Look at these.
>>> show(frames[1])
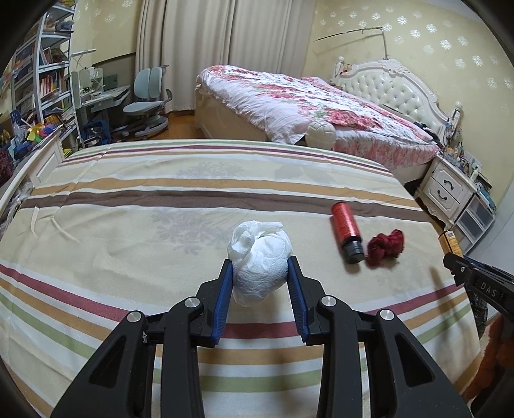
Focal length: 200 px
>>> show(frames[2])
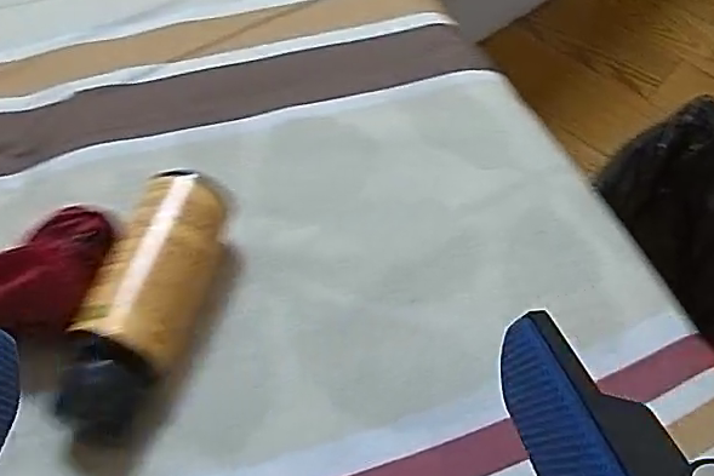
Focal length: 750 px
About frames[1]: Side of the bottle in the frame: right.
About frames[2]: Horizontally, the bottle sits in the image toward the left.
